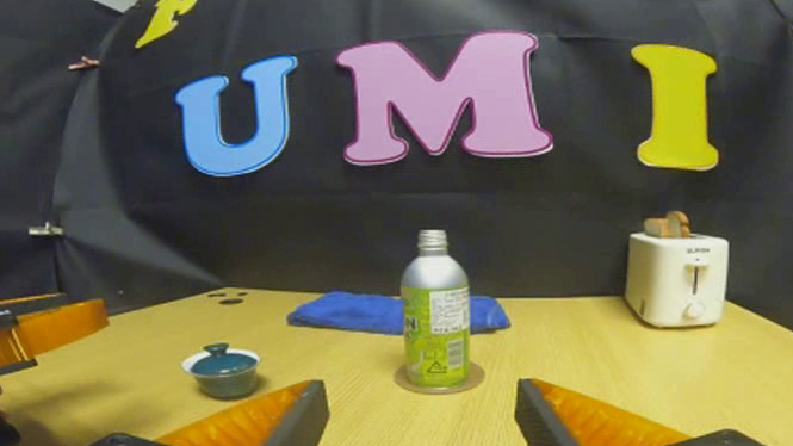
Q: Which way, left or right, should the round coaster @ [439, 390] be dragged across the image to reach the teacup?
A: left
Q: To drag the round coaster @ [439, 390] across to the white toaster, does it go up or down in the image?
A: up
Q: The bottle won't move. To reach it, does the round coaster @ [439, 390] go up or down in the image?
A: up
Q: Which way, left or right, should the white toaster be dragged across the image to reach the teacup?
A: left
